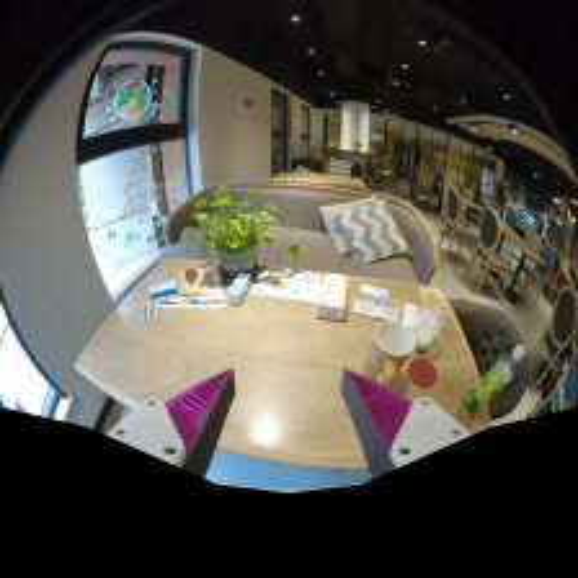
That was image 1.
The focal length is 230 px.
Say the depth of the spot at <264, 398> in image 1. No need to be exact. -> 42 centimetres
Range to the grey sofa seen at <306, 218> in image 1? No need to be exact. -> 159 centimetres
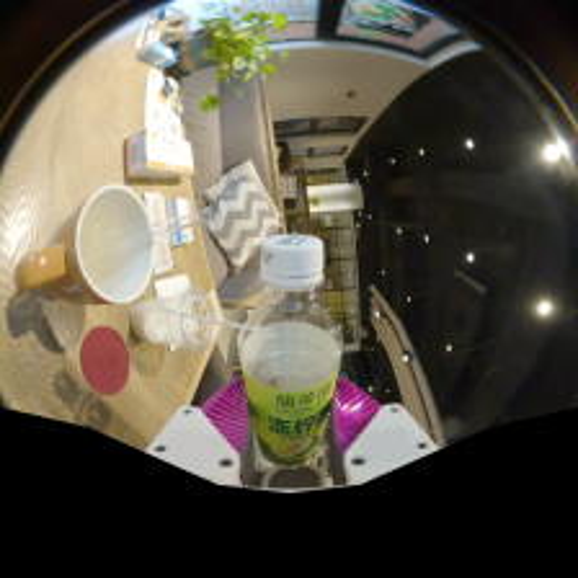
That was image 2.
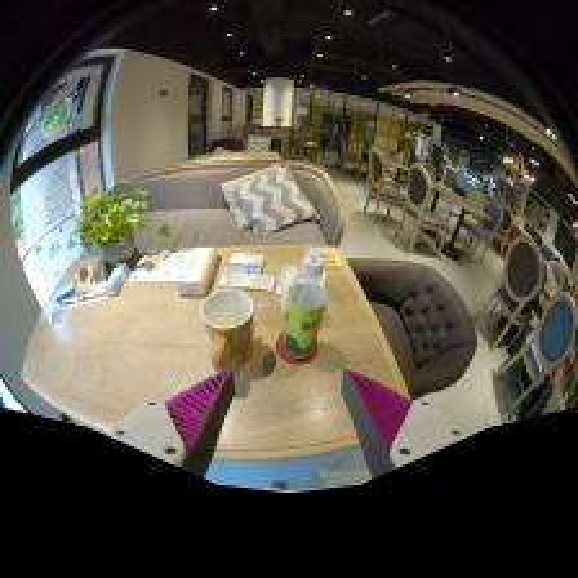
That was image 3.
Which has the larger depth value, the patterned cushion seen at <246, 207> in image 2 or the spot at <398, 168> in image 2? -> the spot at <398, 168> in image 2
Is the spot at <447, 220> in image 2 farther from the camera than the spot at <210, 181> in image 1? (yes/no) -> yes
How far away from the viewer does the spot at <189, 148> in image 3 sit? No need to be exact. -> 307 centimetres
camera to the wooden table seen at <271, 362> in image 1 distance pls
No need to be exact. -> 49 centimetres
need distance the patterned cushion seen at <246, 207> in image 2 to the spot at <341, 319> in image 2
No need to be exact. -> 629 centimetres
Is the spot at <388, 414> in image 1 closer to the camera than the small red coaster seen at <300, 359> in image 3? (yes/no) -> yes
